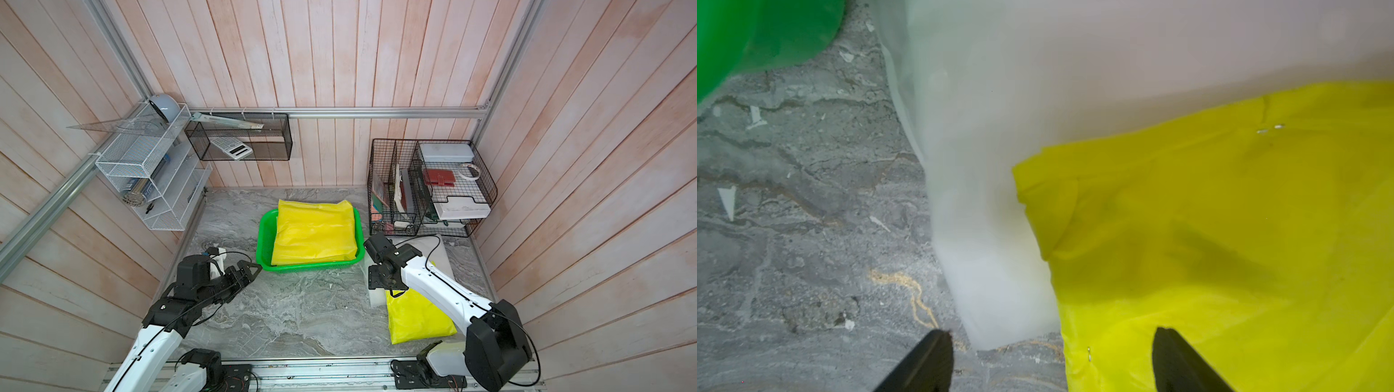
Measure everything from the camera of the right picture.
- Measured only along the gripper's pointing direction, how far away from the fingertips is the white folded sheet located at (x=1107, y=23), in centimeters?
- 6.2 cm from the fingertips.
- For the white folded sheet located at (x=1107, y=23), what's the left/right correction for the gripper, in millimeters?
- From here, 17 mm to the right.
